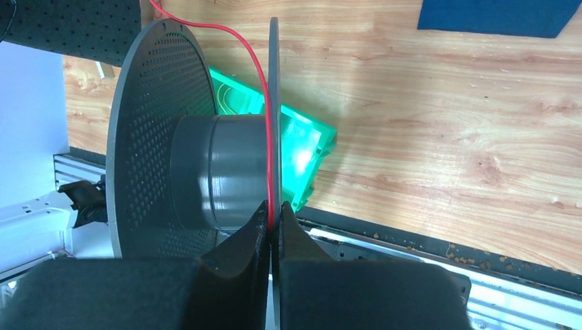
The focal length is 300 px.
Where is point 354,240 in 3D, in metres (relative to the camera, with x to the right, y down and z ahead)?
(0.111, 0.130, 0.493)

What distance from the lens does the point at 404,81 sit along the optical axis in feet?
1.386

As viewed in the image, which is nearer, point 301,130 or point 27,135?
point 301,130

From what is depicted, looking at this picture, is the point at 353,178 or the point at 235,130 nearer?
the point at 235,130

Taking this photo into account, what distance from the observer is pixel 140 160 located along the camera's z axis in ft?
0.424

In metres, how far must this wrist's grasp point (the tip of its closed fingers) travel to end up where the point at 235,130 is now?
0.046

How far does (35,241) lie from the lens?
2.651 feet

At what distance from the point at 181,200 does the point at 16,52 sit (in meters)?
0.850

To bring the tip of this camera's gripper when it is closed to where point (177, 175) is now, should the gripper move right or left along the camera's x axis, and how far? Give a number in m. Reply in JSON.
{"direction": "left", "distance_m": 0.053}

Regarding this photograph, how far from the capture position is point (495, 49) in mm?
372

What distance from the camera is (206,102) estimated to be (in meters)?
0.216

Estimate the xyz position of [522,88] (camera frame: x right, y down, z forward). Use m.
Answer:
(0.295, -0.094, 0.367)

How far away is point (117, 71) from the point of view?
660mm

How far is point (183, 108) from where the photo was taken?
0.176m

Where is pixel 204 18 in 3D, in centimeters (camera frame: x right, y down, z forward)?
(-15.6, -26.8, 54.4)

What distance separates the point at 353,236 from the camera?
0.497 m

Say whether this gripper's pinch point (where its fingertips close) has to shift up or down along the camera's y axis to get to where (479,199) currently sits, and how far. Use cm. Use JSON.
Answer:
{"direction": "down", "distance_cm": 3.0}

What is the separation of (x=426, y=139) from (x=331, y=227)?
0.705 feet

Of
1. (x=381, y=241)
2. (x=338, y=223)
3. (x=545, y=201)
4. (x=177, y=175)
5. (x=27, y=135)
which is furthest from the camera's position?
(x=27, y=135)

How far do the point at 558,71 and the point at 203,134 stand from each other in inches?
16.77

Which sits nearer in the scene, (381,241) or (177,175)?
(177,175)

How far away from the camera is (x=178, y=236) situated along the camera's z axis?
16.1 cm

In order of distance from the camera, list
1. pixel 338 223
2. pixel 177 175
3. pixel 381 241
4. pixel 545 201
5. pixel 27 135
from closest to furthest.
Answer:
1. pixel 177 175
2. pixel 545 201
3. pixel 381 241
4. pixel 338 223
5. pixel 27 135

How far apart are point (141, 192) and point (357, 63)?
0.393 meters

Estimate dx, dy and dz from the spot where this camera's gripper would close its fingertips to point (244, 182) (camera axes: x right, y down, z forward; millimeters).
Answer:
(-17, -9, 8)

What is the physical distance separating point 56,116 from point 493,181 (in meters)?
1.000

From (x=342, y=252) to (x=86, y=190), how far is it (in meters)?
0.517
